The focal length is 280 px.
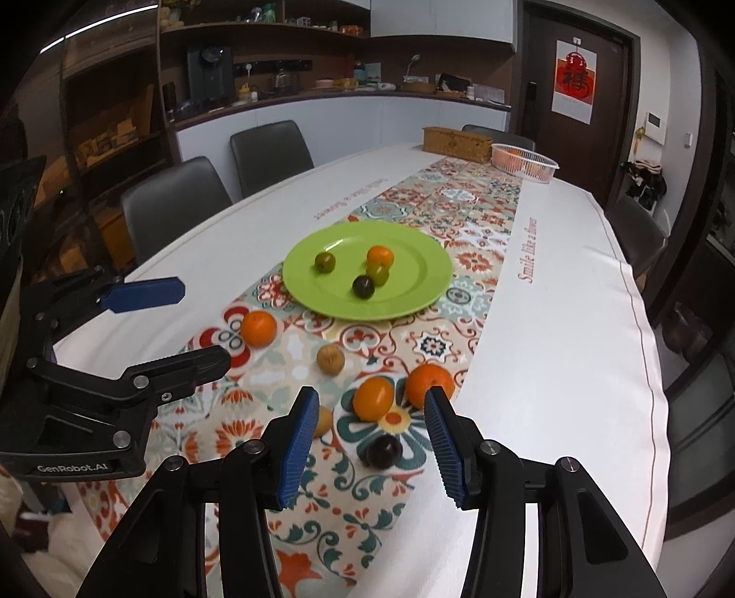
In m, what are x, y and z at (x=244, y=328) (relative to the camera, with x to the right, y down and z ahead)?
(-0.131, 0.012, 0.271)

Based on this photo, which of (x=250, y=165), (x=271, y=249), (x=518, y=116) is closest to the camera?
(x=271, y=249)

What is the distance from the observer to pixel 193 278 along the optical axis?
384mm

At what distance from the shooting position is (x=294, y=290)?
32.2cm

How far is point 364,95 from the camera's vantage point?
4.810 ft

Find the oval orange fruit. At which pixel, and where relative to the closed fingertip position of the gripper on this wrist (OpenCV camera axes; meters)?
(373, 398), offset (0.000, 0.028, 0.090)

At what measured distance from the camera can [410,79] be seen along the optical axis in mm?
1618

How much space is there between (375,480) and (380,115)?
2.19 m

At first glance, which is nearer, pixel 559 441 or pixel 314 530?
pixel 314 530

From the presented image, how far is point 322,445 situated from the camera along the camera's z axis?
215 millimetres

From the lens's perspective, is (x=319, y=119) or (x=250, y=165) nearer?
(x=250, y=165)

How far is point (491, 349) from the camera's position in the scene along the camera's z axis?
28.5 cm

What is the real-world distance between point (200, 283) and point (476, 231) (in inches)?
18.56

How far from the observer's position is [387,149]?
979mm

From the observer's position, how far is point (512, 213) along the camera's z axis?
21.51 inches

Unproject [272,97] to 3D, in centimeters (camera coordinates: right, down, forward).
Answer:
(-58.9, -129.8, 122.9)

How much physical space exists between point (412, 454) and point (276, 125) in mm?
1332

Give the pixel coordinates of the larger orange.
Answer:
(429,385)

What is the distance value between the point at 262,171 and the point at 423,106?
133.1 cm
